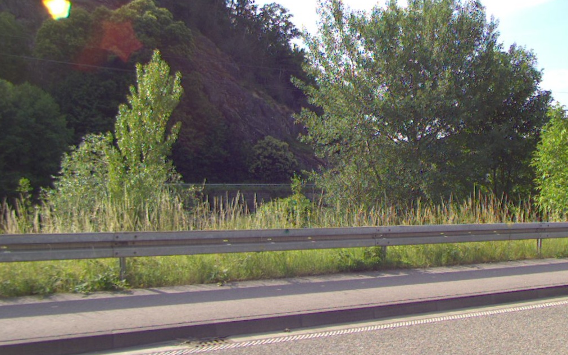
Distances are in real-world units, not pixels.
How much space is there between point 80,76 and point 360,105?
199ft

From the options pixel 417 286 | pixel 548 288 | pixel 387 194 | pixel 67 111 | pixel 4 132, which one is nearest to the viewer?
pixel 417 286

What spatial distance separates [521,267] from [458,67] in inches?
723

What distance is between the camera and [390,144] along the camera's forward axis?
92.2 ft

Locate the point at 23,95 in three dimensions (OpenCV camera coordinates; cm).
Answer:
(-2835, -858, 6253)

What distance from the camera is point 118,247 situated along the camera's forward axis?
281 inches

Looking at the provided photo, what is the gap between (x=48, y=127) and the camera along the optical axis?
6194 centimetres

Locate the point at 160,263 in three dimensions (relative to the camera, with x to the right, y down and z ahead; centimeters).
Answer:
(-163, 111, 748)

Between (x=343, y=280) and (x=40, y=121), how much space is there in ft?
201

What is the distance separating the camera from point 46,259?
23.0ft

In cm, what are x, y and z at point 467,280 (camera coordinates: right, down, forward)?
(258, 139, 762)

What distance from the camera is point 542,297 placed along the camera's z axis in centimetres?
706

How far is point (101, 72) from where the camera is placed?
8033 cm

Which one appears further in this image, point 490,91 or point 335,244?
point 490,91

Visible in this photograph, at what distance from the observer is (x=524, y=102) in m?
32.4

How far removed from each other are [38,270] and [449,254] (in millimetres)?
6381

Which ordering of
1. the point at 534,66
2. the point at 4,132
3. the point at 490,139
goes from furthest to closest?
the point at 4,132, the point at 534,66, the point at 490,139

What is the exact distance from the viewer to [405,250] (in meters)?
9.05

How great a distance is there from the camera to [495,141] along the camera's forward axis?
31.9 metres

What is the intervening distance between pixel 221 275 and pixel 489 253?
5.03 metres

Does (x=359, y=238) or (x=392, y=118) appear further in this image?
(x=392, y=118)

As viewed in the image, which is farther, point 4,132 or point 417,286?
point 4,132

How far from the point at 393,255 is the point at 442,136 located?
19.6 m
